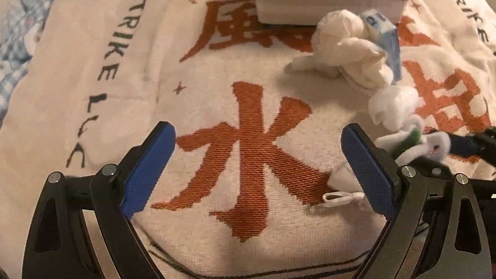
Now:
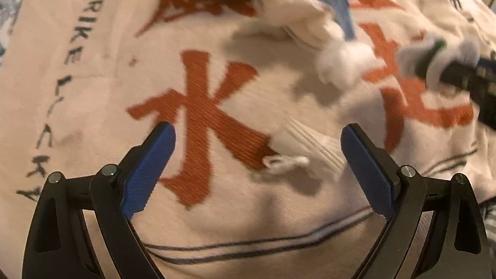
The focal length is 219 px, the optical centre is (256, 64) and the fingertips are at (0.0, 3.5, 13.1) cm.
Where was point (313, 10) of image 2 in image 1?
[370, 54]
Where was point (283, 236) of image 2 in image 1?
[333, 262]
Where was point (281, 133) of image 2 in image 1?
[338, 171]
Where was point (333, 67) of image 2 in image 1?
[387, 111]
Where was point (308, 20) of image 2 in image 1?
[363, 63]
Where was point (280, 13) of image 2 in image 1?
[337, 54]
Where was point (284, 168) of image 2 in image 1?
[340, 202]
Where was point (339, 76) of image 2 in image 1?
[392, 120]
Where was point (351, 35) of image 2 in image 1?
[398, 76]
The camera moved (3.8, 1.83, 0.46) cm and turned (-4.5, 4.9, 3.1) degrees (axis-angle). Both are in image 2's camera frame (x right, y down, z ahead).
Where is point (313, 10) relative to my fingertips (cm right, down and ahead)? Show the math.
In image 1: (370, 54)
Lens distortion: too large to triangulate
Estimated depth ≈ 18.4 cm
Right of the camera ≈ 5.1 cm
Down from the camera ≈ -4.8 cm
Offset = (right, down, depth) - fingertips = (5.1, -4.8, 18.4) - (0.0, 3.5, 13.1) = (5.1, -8.3, 5.3) cm
Is that point where the fingertips would close? no
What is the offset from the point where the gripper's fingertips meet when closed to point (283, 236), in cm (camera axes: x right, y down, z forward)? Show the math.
In image 1: (333, 262)
Lens distortion: too large to triangulate
Estimated depth ≈ 12.4 cm
Right of the camera ≈ 2.0 cm
Down from the camera ≈ 12.6 cm
Offset = (right, down, depth) - fingertips = (2.0, 12.6, 12.4) - (0.0, 3.5, 13.1) = (2.0, 9.1, -0.7) cm
Is that point where the fingertips would close? no
